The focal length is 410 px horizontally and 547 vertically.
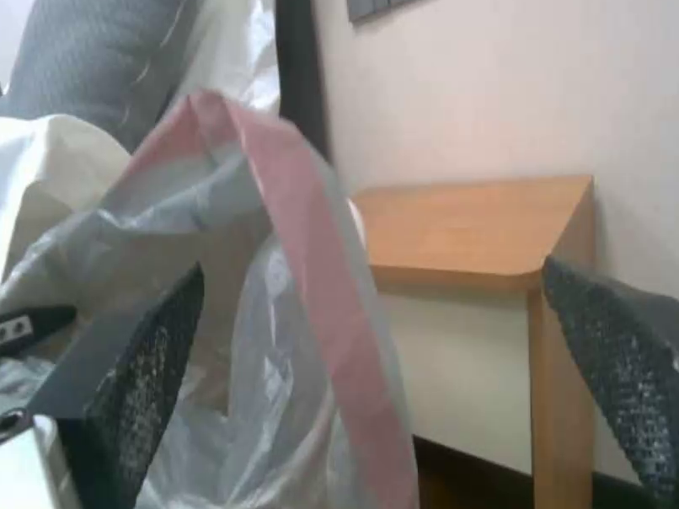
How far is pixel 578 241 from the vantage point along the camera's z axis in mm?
489

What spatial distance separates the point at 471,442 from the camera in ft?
1.43

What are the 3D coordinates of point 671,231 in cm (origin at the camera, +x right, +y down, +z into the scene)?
(44.9, -2.4, 55.1)

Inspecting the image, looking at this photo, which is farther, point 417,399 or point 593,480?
point 593,480

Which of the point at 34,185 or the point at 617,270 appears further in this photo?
the point at 617,270

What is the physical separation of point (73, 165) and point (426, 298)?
34.9 cm

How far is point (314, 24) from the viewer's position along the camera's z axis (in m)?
0.80

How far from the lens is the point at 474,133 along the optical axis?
0.67 metres

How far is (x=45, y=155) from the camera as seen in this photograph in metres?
0.34

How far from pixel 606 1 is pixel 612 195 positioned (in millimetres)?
194

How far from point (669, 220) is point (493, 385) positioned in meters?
0.35

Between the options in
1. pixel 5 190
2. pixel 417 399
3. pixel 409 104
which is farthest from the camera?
pixel 409 104

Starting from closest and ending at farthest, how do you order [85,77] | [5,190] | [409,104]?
[5,190], [85,77], [409,104]

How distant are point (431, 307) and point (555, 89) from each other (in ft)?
1.13

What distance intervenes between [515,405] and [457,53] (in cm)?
43.2

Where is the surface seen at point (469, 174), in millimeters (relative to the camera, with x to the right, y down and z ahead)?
(219, -102, 695)

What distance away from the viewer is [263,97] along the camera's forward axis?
0.73 m

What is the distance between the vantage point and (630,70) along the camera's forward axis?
1.728 feet

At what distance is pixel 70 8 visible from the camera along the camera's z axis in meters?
0.65

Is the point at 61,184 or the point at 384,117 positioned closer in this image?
the point at 61,184

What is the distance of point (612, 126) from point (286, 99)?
55.2 cm

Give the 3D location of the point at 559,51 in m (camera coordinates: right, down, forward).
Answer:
(0.305, -0.211, 0.568)

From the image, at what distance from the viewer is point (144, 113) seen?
662 millimetres
